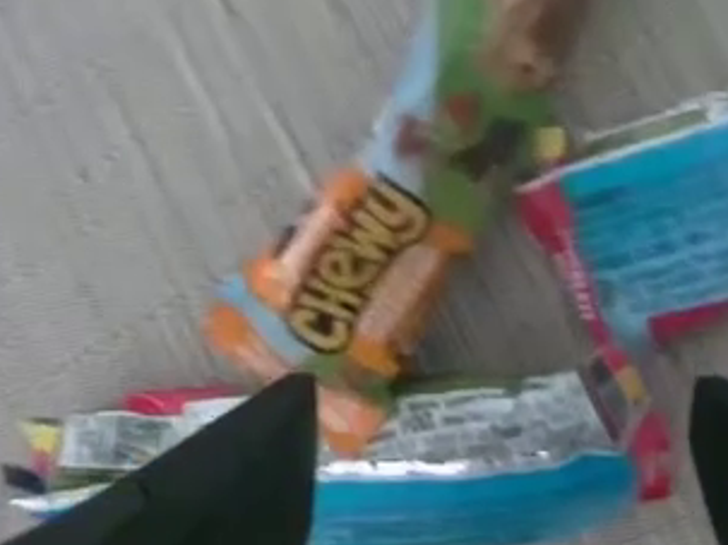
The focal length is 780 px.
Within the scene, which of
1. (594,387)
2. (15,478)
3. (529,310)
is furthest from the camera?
(15,478)

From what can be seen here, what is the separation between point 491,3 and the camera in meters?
0.13

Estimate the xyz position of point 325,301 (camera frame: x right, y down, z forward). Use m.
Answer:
(-0.006, 0.005, 0.138)

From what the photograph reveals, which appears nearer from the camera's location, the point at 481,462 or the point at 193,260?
the point at 481,462

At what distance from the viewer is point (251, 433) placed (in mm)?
86

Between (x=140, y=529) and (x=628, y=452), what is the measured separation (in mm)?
85

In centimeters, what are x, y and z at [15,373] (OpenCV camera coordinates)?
(-8.3, 2.5, 19.7)

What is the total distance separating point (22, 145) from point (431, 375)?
4.47 inches

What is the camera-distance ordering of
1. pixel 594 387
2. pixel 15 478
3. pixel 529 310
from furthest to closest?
1. pixel 15 478
2. pixel 529 310
3. pixel 594 387

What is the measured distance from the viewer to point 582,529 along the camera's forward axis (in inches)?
5.29

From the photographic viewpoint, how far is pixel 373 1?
6.21 inches

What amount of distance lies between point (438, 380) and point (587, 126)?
55mm

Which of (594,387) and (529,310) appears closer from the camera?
(594,387)

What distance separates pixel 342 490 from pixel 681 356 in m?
0.07

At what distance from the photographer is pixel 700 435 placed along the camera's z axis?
105 millimetres

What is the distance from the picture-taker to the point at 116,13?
0.18 meters

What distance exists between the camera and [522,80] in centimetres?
12.5

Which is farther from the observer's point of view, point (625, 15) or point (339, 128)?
point (339, 128)

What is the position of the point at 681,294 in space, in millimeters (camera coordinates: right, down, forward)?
(54, 4, 127)

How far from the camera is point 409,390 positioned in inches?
5.60

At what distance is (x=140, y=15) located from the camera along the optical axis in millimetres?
177

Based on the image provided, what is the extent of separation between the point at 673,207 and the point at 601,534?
66 millimetres

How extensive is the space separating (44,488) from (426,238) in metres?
0.10
